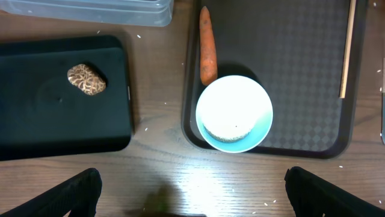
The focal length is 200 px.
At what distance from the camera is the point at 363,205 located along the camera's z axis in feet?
0.200

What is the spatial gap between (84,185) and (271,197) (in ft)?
1.183

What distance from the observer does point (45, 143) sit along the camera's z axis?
1.148 ft

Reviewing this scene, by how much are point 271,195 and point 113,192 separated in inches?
11.50

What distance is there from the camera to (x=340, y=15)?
1.143ft

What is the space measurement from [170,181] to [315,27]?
0.383 m

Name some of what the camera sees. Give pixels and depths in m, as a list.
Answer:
- shallow black tray (36, 121): 0.348 m
- white bowl (234, 113): 0.336 m
- small orange carrot (207, 45): 0.325 m

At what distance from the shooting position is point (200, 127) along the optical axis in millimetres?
313

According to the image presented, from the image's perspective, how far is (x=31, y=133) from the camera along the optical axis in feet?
1.145

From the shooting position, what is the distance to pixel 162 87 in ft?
1.151

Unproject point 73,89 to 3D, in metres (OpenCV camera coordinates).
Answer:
(-0.215, -0.034, 0.346)

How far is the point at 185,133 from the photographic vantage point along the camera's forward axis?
346mm

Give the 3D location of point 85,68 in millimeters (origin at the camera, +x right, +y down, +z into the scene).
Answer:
(-183, -68, 326)

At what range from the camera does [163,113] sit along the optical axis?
13.87 inches

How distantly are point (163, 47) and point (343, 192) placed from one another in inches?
13.01
